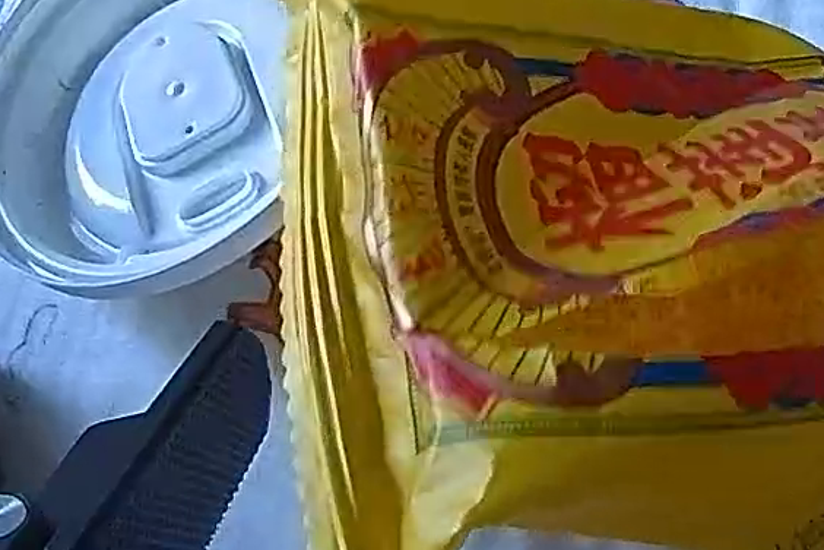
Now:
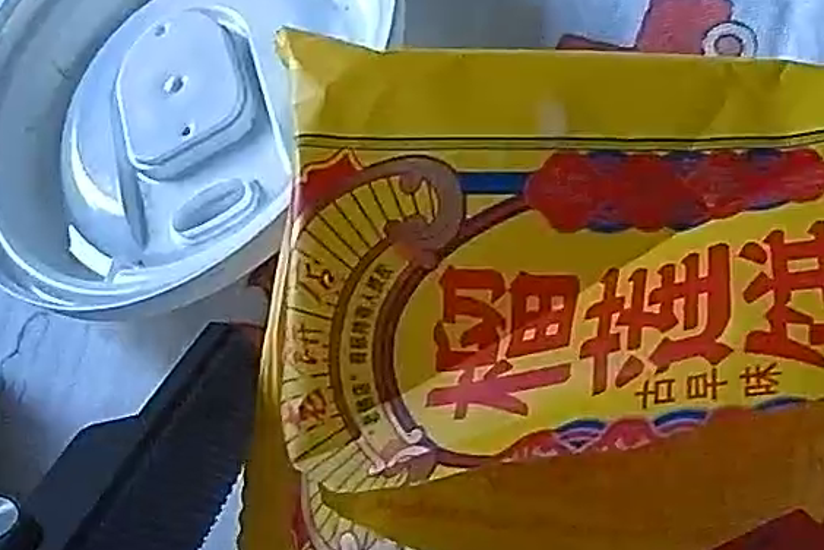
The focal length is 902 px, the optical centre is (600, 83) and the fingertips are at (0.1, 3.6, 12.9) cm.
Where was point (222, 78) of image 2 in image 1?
[221, 82]
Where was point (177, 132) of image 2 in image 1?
[180, 131]
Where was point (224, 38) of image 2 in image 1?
[221, 48]
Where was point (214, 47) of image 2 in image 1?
[212, 55]
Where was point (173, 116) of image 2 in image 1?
[175, 117]
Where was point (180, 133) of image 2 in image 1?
[183, 132]
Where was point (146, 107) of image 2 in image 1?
[150, 110]
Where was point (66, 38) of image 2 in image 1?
[68, 52]
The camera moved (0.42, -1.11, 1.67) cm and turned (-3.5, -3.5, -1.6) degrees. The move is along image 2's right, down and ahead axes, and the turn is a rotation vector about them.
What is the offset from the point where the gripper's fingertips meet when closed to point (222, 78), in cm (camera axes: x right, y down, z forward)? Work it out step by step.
In image 1: (221, 82)
Lens distortion: noticeable, but triangulation still works here
With the camera's turn undone = (221, 82) rotated by (3.5, 3.5, 1.6) degrees = (284, 18)
Disparity in x = 284 - 222 = 62 px
Pixels from centre = 284 - 600 = -316 px
Depth = (focal length * move right - pixels from centre * move ahead) / disparity = (902 * 0.42 - (-316) * 1.67) / 62 = (378.84 - (-527.72)) / 62 = 906.56 / 62 = 14.6 cm
Right of the camera: about -6.5 cm
Down from the camera: about -0.1 cm
From the fingertips = (right, down, depth) - fingertips = (-6.5, -0.1, 14.6) - (0.1, 3.6, 12.9) = (-6.6, -3.7, 1.7) cm
If I closed now, would that point be between the fingertips? no
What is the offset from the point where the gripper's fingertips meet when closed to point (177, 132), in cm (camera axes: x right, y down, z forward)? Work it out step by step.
In image 1: (180, 131)
Lens distortion: noticeable, but triangulation still works here
With the camera's turn undone = (180, 131) rotated by (3.5, 3.5, 1.6) degrees = (245, 65)
Disparity in x = 245 - 177 = 68 px
Pixels from centre = 245 - 600 = -355 px
Depth = (focal length * move right - pixels from centre * move ahead) / disparity = (902 * 0.42 - (-355) * 1.67) / 68 = (378.84 - (-592.85)) / 68 = 971.69 / 68 = 14.3 cm
Right of the camera: about -7.3 cm
Down from the camera: about 0.8 cm
From the fingertips = (right, down, depth) - fingertips = (-7.3, 0.8, 14.3) - (0.1, 3.6, 12.9) = (-7.4, -2.8, 1.4) cm
If I closed now, would that point be between the fingertips? no
